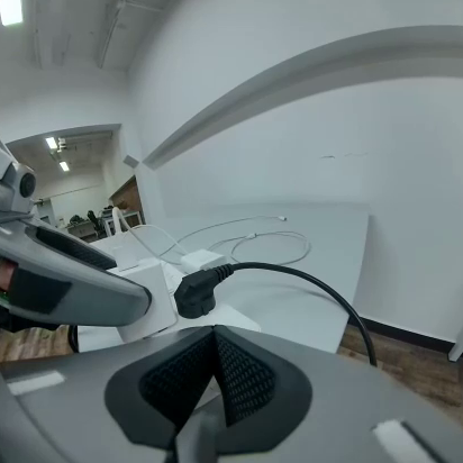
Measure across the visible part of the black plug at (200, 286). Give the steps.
Physical span ≈ 4.8 cm
Endpoints: (185, 317), (210, 269)
Apparent span = √((210 − 185)² + (317 − 269)²) = 54 px
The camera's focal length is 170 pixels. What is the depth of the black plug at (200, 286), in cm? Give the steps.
Depth = focal length × physical span ÷ apparent span = 170 × 4.8 ÷ 54 = 15.1 cm
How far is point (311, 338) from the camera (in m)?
0.124
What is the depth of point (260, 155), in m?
1.022
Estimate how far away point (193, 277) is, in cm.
14.6
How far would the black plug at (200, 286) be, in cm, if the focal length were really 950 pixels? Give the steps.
Depth = focal length × physical span ÷ apparent span = 950 × 4.8 ÷ 54 = 84.4 cm
